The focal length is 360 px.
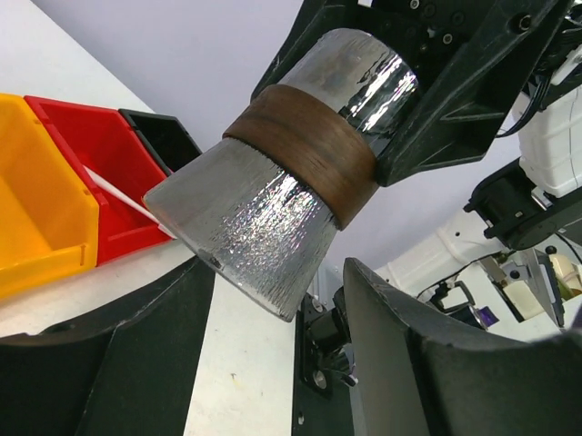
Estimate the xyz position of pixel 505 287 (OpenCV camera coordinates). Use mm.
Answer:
(1605, 486, 2631)

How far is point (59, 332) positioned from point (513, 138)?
840 mm

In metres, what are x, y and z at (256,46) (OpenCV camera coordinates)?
(-0.060, -0.328, 0.665)

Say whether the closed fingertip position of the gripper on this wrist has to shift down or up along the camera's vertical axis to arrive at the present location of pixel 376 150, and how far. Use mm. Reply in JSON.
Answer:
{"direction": "up", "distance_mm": 46}

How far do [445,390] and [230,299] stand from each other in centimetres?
49.5

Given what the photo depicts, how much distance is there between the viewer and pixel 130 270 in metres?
0.423

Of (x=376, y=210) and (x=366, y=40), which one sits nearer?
(x=366, y=40)

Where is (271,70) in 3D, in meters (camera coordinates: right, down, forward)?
(-0.009, -0.074, 0.173)

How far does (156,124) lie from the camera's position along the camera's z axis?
54.3cm

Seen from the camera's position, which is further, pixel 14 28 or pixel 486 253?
pixel 14 28

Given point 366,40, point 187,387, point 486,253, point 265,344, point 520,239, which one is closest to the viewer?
point 187,387

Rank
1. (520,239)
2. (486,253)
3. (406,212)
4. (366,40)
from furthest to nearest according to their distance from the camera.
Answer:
(406,212) → (486,253) → (520,239) → (366,40)

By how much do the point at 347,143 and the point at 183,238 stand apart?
2.66 inches

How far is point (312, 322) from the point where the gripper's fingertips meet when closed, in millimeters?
507

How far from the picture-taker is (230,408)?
0.411 metres

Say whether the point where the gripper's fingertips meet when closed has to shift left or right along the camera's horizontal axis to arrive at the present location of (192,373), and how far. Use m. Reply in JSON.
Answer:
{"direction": "left", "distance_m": 0.027}

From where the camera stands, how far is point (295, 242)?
129 mm

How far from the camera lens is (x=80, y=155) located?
465 mm

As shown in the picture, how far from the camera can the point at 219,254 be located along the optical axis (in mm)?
116

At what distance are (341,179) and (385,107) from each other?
0.035m

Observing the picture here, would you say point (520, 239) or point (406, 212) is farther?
point (406, 212)

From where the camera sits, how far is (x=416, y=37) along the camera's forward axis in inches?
7.27

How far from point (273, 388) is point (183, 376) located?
414mm

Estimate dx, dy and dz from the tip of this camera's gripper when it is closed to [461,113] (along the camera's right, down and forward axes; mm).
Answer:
(84, -67, 13)

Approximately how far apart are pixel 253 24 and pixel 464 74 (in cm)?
60.4

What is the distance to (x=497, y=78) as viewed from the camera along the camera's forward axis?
0.543 feet

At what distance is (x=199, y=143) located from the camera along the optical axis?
0.759 metres
